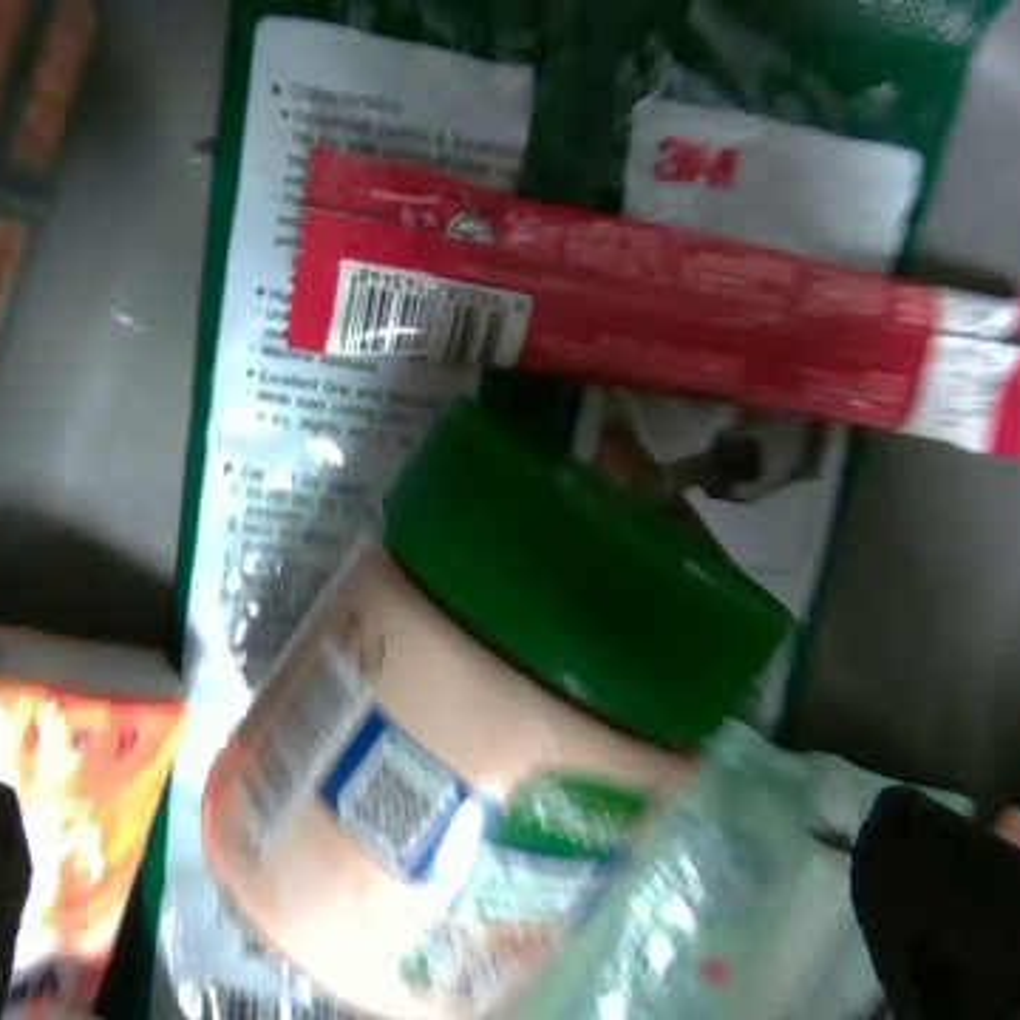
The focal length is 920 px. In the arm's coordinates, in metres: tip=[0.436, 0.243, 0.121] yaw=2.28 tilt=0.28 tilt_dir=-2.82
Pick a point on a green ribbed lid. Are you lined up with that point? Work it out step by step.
Green ribbed lid: at (582, 582)
Going straight down, the gripper lands at: (403, 713)
Error right in the image ~ 0.023 m
Error up in the image ~ 0.018 m
Image right, in the arm's axes = (cos(yaw), sin(yaw)) = (cos(2.28), sin(2.28)) = (-0.651, 0.759)
Image up, in the arm's axes = (-sin(yaw), cos(yaw)) = (-0.759, -0.651)
Move = error right * image right + error up * image up = 0.023 * (-0.651, 0.759) + 0.018 * (-0.759, -0.651) = (-0.029, 0.006) m
Goal = tip + move = (0.436, 0.243) + (-0.029, 0.006) = (0.407, 0.249) m
Length of the move = sqrt((-0.029)**2 + 0.006**2) = 0.030 m
Lined up (within 0.02 m)? 0.030 >= 0.02, so no
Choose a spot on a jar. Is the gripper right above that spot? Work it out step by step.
Jar: at (531, 647)
Going straight down, the gripper lands at: (403, 713)
Error right in the image ~ 0.017 m
Error up in the image ~ 0.011 m
Image right, in the arm's axes = (cos(yaw), sin(yaw)) = (cos(2.28), sin(2.28)) = (-0.651, 0.759)
Image up, in the arm's axes = (-sin(yaw), cos(yaw)) = (-0.759, -0.651)
Move = error right * image right + error up * image up = 0.017 * (-0.651, 0.759) + 0.011 * (-0.759, -0.651) = (-0.019, 0.006) m
Goal = tip + move = (0.436, 0.243) + (-0.019, 0.006) = (0.417, 0.249) m
Length of the move = sqrt((-0.019)**2 + 0.006**2) = 0.01992 m
Lined up (within 0.02 m)? 0.01992 < 0.02, so yes
